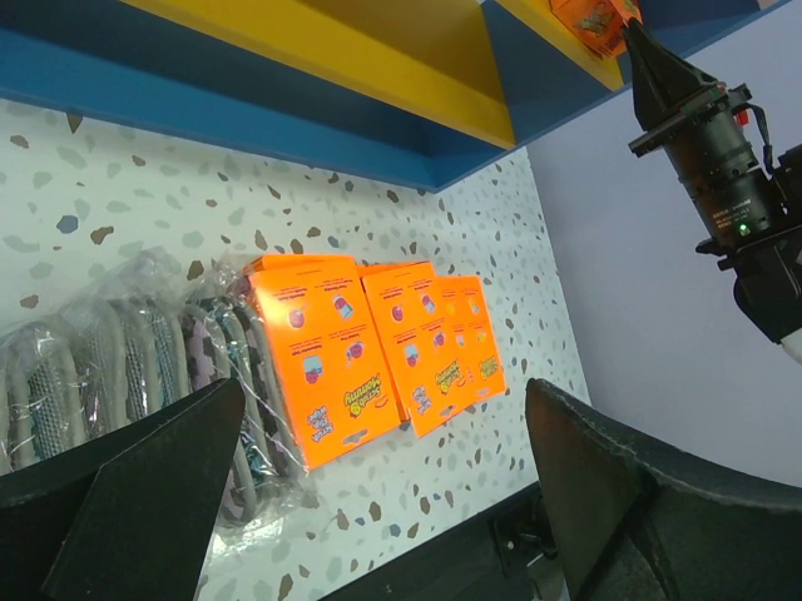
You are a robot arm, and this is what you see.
Q1. Given the orange packet seen at (332, 372), is the bright-orange rectangular packet seen at (464, 297) left or right of it in the image?
A1. right

Q2. In camera depth, does carrying the orange packet seen at (332, 372) to the bright-orange rectangular packet seen at (464, 297) take it farther from the lens or closer to the lens?
A2. farther

